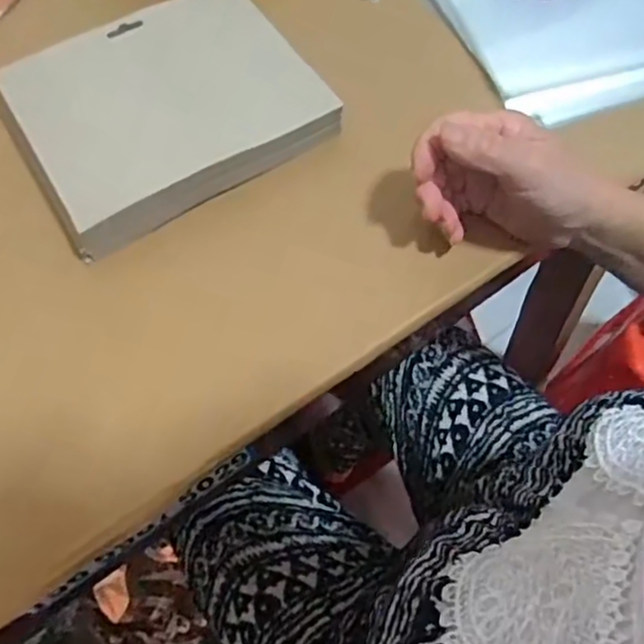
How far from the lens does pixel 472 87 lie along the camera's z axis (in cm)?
54.7

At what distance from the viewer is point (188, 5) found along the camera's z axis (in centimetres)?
48.1

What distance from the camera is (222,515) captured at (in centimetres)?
58.0

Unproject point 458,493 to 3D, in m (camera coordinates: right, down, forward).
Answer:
(0.124, 0.151, 0.586)

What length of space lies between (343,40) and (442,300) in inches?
11.15

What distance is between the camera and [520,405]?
590 millimetres

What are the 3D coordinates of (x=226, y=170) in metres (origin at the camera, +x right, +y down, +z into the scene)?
(-0.063, -0.103, 0.434)

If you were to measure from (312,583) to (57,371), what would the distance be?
0.275m

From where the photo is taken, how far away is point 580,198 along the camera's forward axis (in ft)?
1.203

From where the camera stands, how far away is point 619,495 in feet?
0.864

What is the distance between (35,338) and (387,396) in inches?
12.69

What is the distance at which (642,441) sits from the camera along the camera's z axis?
0.944 ft

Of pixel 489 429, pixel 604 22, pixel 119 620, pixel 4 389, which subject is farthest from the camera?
pixel 119 620

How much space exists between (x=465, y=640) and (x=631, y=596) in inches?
2.62

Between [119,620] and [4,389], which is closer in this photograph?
[4,389]

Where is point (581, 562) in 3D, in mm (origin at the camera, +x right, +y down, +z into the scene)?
(96, 87, 239)

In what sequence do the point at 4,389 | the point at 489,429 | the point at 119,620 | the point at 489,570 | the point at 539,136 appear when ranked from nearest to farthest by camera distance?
1. the point at 489,570
2. the point at 539,136
3. the point at 4,389
4. the point at 489,429
5. the point at 119,620

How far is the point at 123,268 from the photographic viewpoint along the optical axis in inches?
17.51

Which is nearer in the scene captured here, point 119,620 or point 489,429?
point 489,429

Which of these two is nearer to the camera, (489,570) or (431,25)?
(489,570)

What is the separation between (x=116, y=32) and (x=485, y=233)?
311 millimetres

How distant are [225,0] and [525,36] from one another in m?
0.243

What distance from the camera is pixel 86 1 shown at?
1.807ft
